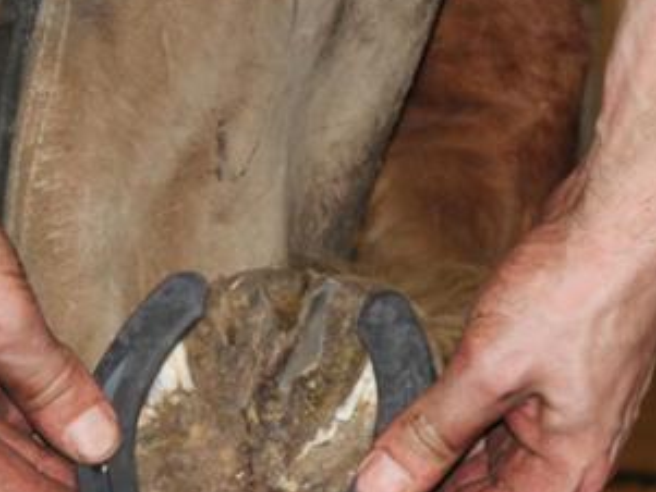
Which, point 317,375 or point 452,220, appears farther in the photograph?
point 452,220

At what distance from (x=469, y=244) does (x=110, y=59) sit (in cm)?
34

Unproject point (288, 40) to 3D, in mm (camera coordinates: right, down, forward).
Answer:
(-22, -116, 1827)

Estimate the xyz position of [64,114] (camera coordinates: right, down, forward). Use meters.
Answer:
(-0.14, -0.07, 1.73)

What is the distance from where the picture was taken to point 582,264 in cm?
148

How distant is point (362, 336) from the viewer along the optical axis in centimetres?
163

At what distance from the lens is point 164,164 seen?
1.75 meters

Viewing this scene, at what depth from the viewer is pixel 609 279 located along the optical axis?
148 centimetres

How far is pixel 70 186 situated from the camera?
5.69 feet

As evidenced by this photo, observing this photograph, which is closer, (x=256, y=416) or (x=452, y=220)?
(x=256, y=416)

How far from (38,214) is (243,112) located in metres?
0.13

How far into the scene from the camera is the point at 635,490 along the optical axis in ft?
11.5

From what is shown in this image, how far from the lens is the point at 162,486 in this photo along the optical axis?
5.41 ft

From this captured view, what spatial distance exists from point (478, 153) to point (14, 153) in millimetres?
416

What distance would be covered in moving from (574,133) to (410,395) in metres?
0.59

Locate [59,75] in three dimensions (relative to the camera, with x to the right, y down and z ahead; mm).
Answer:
(-144, -92, 1735)

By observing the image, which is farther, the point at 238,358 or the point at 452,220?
the point at 452,220

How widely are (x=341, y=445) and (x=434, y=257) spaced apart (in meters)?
0.34

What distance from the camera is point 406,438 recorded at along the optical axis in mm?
1552

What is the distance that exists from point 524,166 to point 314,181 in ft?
0.70

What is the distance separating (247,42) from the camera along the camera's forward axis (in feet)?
5.86
